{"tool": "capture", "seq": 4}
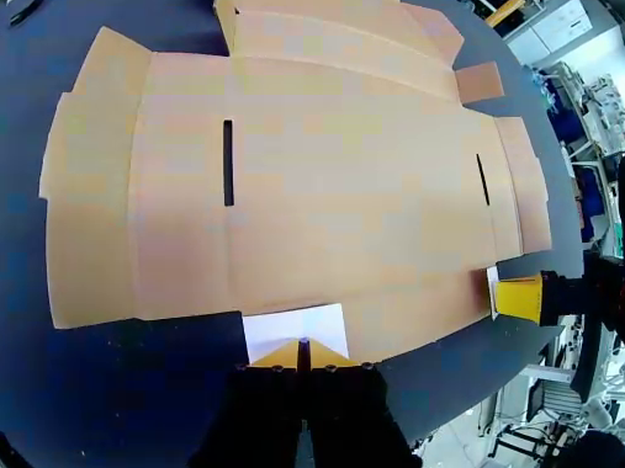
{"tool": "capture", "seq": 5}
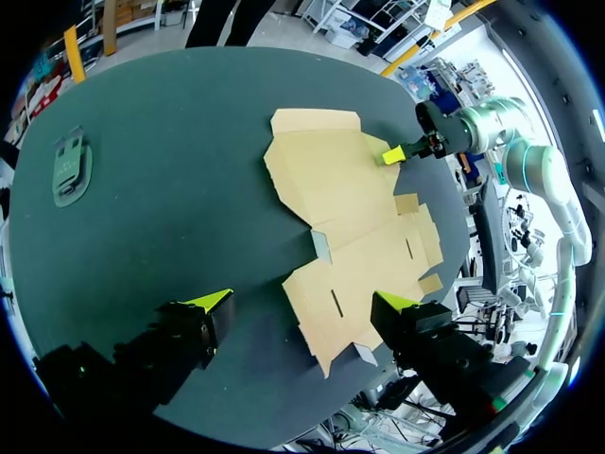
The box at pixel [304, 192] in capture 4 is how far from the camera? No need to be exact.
120 mm
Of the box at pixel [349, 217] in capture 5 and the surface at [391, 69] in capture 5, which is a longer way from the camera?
The surface at [391, 69] in capture 5
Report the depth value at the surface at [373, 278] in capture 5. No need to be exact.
285 mm
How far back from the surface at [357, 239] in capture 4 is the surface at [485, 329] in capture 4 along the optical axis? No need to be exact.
27 mm
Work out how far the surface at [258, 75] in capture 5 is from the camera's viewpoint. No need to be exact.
274 mm
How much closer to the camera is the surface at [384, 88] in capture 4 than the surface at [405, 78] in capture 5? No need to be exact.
2390 mm
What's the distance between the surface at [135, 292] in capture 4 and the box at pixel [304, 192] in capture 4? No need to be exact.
88 mm
